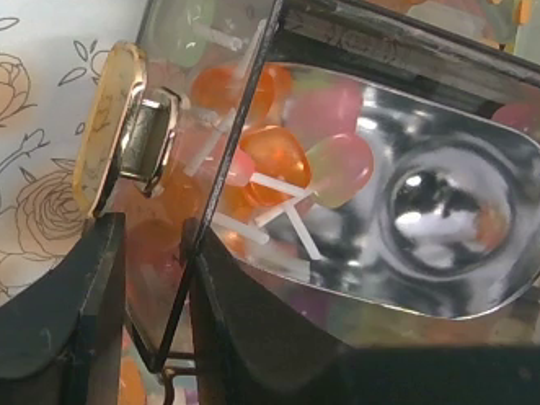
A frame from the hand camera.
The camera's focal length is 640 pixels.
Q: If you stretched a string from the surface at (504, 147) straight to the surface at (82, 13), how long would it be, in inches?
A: 4.9
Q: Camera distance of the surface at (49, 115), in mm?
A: 163
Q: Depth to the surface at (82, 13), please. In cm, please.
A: 15.8
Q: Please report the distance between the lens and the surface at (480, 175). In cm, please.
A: 19.4
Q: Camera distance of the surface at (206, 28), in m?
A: 0.142
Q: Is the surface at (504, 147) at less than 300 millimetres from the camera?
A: yes
